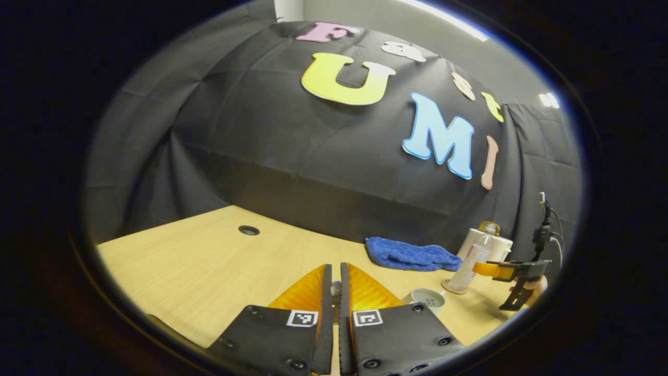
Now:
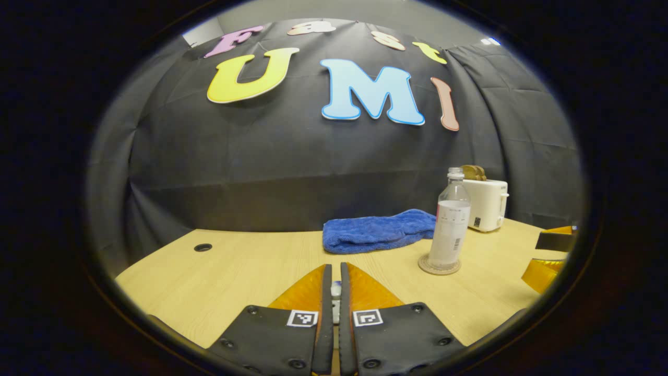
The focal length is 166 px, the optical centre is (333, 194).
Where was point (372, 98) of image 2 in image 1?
[441, 145]
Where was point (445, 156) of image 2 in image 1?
[473, 209]
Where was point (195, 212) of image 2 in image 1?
[241, 188]
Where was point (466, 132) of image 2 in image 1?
[495, 192]
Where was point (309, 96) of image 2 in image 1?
[394, 123]
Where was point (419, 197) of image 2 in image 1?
[443, 237]
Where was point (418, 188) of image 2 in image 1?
[445, 230]
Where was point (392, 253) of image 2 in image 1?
[422, 274]
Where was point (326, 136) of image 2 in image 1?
[400, 166]
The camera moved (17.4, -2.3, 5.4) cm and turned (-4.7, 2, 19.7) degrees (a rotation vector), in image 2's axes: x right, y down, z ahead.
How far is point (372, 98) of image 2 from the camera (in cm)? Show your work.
Match in image 1: (441, 145)
Lens distortion: too large to triangulate
Estimated depth ≈ 47.4 cm
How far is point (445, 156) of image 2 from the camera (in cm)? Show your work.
Match in image 1: (473, 209)
Lens distortion: too large to triangulate
Estimated depth ≈ 54.6 cm
